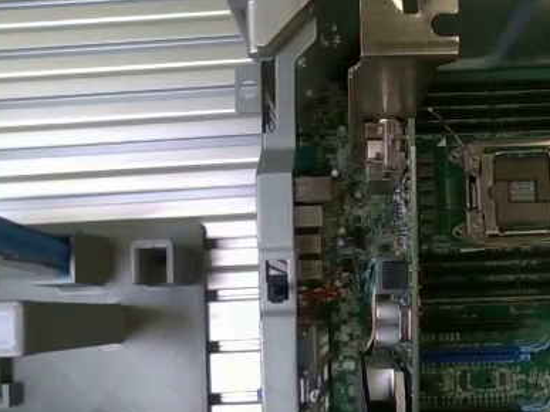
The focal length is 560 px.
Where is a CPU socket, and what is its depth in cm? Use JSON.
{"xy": [523, 196], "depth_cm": 40.2}
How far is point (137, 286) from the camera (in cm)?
42.4
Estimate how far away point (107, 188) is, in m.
0.435
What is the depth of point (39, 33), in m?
0.441
